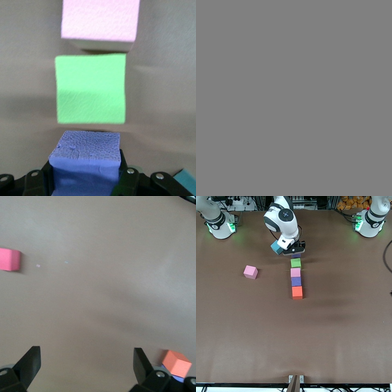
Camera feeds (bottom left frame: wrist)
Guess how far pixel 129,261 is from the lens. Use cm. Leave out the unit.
52.8

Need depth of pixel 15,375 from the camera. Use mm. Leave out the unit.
102

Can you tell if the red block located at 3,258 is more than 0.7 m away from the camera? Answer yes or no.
No.

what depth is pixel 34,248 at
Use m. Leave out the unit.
0.498

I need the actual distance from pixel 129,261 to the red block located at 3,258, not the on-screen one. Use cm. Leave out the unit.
38.1

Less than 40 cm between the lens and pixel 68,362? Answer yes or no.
No.

